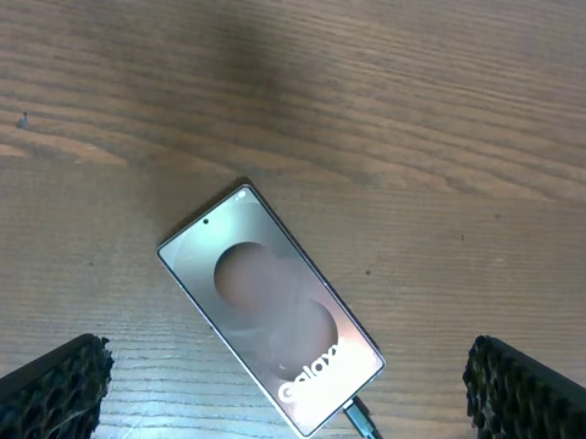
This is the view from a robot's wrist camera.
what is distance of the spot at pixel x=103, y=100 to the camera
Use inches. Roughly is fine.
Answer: 11 in
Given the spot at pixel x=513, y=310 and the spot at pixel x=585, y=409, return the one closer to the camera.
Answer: the spot at pixel x=585, y=409
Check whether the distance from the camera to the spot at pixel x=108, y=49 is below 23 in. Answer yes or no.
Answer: yes
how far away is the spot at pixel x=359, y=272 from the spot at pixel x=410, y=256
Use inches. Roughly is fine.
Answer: 2 in
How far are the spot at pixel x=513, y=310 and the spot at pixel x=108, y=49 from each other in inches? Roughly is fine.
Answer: 14 in
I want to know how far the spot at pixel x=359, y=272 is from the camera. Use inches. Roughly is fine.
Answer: 12 in
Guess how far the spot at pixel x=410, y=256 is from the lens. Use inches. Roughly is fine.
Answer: 12 in
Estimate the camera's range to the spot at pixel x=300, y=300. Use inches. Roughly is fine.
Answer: 11 in
